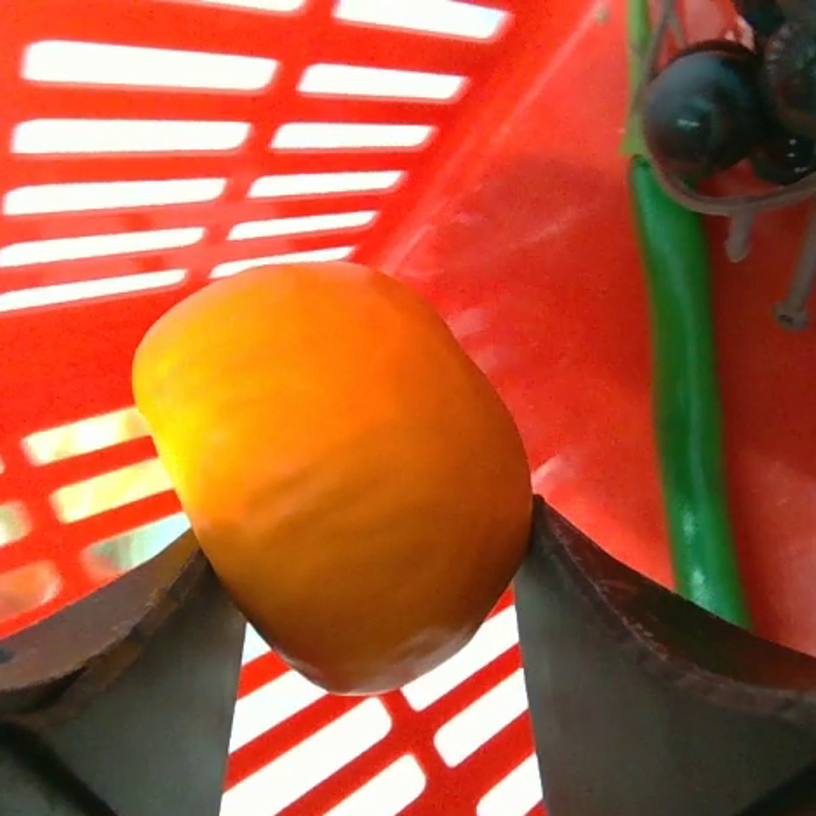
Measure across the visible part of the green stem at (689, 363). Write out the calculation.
True size ≈ 1.1 cm
Edges: (655, 368), (714, 361)
Apparent size = √((714 − 655)² + (368 − 361)²) = 59 px
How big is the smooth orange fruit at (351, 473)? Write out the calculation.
True size ≈ 6.8 cm
Edges: (232, 276), (457, 648)
Apparent size = √((457 − 232)² + (648 − 276)²) = 435 px
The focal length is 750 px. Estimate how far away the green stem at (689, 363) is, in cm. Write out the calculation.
Distance = focal length × true size ÷ apparent size = 750 × 1.1 ÷ 59 = 14.0 cm
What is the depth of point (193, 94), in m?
0.133
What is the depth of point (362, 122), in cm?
16.1
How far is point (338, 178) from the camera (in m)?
0.174
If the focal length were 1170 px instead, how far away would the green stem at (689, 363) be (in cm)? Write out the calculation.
Distance = focal length × true size ÷ apparent size = 1170 × 1.1 ÷ 59 = 21.8 cm
